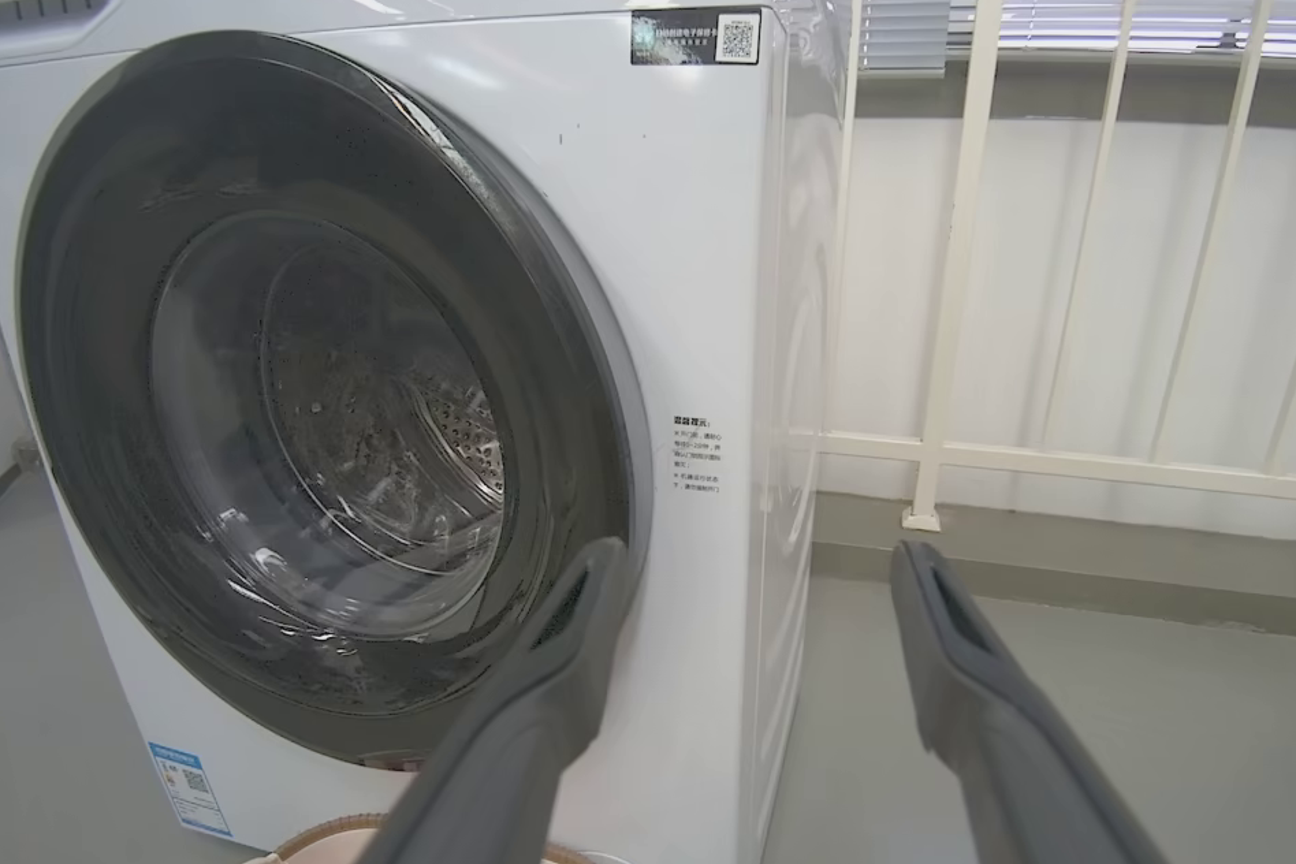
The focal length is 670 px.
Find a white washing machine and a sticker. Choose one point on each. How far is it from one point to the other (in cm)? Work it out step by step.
White washing machine: pixel (401, 203), depth ≈ 36.1 cm
Sticker: pixel (686, 36), depth ≈ 33.4 cm
Gap in the image plane ≈ 17.3 cm
Depth gap = 36.1 - 33.4 = 2.7 cm
Distance = sqrt(gap in the image plane^2 + depth gap^2) = sqrt(17.3^2 + 2.7^2) = 17.5 cm
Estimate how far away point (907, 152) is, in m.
1.225
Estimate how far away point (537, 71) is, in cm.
35.6
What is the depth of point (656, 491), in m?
0.429
